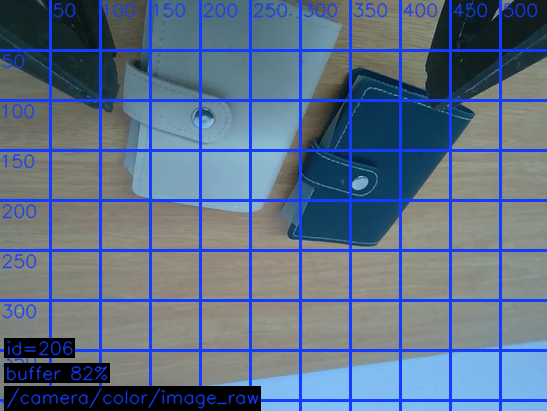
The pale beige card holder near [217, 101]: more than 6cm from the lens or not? Yep
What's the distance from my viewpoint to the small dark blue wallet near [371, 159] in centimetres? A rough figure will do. 18
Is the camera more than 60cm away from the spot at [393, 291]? Nope
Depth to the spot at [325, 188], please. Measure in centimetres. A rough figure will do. 19
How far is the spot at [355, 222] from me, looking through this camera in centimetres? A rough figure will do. 21
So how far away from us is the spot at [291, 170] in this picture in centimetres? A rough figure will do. 20
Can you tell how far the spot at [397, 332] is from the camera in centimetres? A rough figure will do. 38
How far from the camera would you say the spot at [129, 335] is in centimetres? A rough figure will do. 29
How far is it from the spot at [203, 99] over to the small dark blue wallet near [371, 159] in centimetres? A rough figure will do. 9
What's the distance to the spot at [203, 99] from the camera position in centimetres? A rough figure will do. 14
